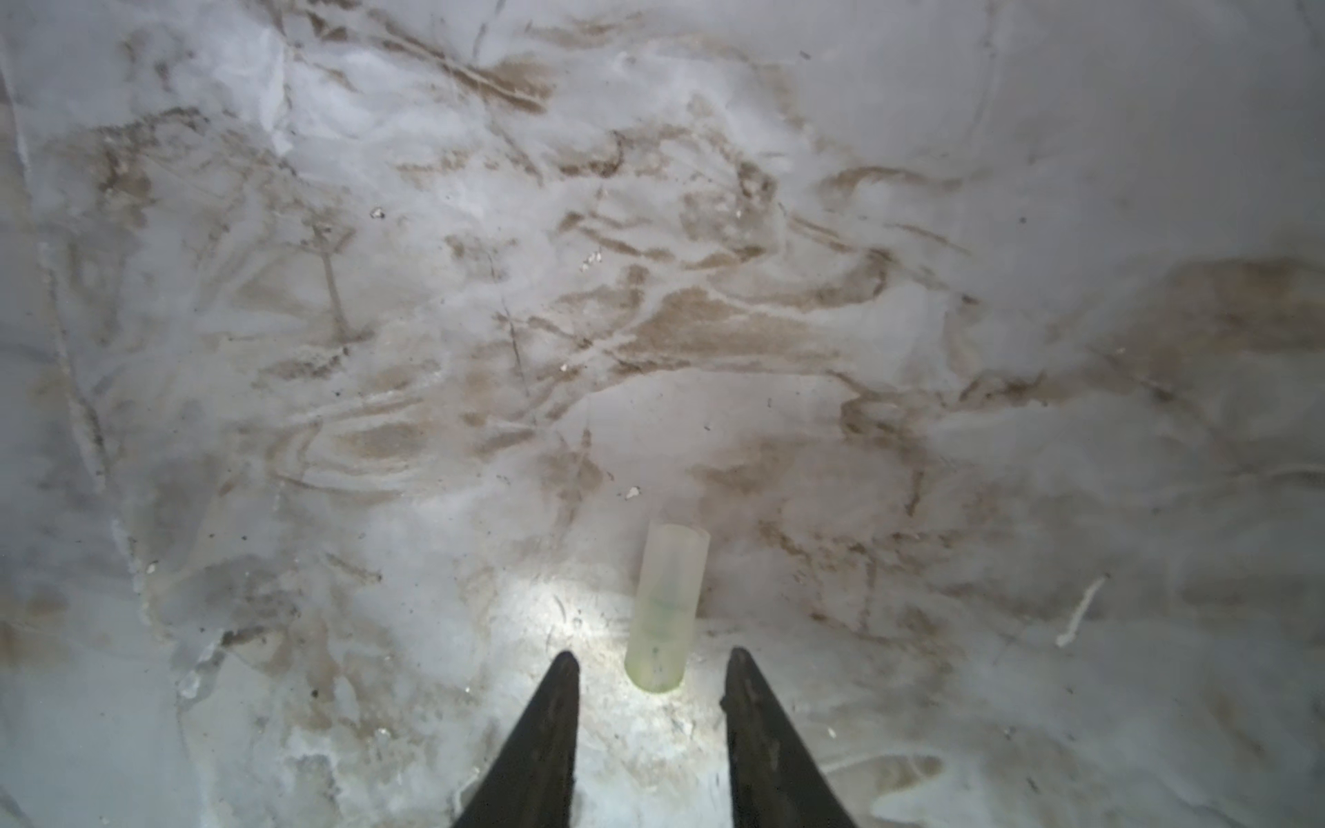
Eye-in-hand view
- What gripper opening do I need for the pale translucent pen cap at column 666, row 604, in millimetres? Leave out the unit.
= 16
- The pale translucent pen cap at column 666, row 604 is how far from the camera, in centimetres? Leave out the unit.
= 12.3
